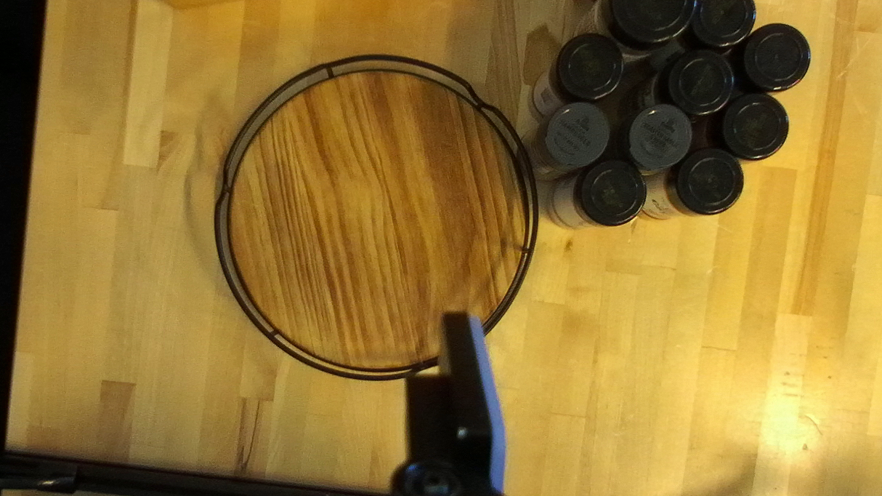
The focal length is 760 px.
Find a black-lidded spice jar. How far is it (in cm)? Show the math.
Pixel: (600, 193)
Edge pixels: (594, 165), (598, 225)
Span in the image = √((598 - 594)² + (225 - 165)²) = 60 px
True span ≈ 3.9 cm
Distance from the camera = focal length · true span / span in the image = 760 · 3.9 / 60 = 49.4 cm
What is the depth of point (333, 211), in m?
0.59
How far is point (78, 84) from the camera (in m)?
0.61
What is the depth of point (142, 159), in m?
0.61
